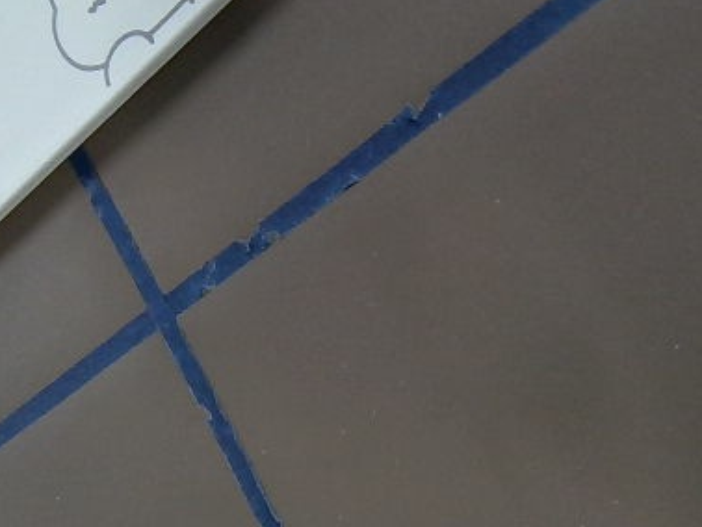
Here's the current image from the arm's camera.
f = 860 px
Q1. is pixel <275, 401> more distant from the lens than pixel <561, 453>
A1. yep

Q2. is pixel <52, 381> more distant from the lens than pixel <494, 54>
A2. yep

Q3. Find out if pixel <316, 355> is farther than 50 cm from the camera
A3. nope

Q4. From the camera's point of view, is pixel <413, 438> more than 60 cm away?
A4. nope

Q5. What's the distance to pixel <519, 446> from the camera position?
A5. 28.2 cm

